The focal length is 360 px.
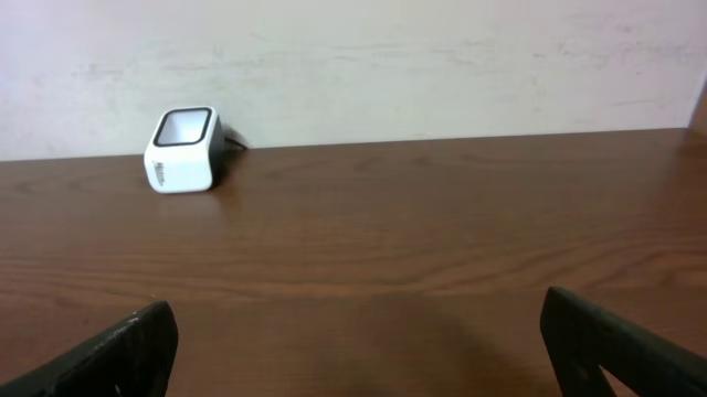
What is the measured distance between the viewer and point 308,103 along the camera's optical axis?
1.910 feet

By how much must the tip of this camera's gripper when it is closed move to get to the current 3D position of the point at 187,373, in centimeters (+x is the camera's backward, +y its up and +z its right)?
(-17.0, -9.7, -12.1)

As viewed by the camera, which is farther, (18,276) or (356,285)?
(18,276)

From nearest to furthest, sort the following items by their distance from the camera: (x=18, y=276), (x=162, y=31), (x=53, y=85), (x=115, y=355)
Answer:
(x=115, y=355), (x=18, y=276), (x=162, y=31), (x=53, y=85)

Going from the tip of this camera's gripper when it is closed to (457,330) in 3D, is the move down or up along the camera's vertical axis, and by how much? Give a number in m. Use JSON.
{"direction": "down", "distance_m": 0.071}

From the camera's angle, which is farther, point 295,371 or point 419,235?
point 419,235

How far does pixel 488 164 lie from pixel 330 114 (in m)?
0.260

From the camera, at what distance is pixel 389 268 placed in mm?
350

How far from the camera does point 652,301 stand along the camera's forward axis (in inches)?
11.71

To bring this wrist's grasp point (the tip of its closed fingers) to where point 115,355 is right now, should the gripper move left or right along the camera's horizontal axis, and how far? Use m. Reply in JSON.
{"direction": "left", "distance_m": 0.046}

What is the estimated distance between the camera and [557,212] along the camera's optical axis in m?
0.413

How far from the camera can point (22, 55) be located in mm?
549

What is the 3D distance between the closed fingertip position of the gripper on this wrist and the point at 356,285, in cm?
24.3

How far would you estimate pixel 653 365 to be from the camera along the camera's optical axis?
2.41 inches

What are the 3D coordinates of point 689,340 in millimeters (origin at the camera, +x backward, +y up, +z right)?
(-266, -107, 253)

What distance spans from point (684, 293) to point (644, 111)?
408 millimetres

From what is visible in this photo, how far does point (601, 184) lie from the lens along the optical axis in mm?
460

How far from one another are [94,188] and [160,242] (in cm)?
21.8

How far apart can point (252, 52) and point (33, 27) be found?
32.4 centimetres

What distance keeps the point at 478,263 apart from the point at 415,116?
1.028 ft

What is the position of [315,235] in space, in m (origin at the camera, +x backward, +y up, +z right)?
(-0.402, -0.043, -0.039)

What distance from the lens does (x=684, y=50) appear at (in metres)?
0.533

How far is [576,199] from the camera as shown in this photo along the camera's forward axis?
0.436m

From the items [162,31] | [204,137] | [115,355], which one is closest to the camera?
[115,355]

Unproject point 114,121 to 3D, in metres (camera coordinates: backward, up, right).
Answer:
(-0.603, 0.128, -0.400)

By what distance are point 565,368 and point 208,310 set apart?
29.8 cm

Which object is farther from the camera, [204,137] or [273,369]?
[204,137]
